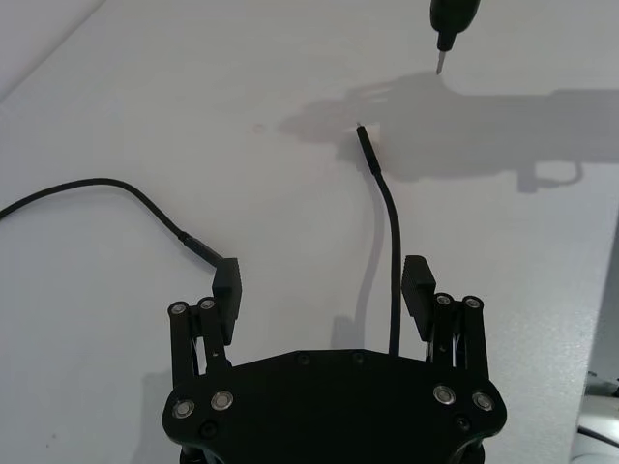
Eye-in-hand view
Relative to the camera, the surface at column 406, row 155 sits at a depth of 27 cm.
In this image, the depth of the surface at column 74, row 284 is roughly 22 cm.
The surface at column 140, row 242 and the surface at column 454, row 97 sit about 26 cm from each other.
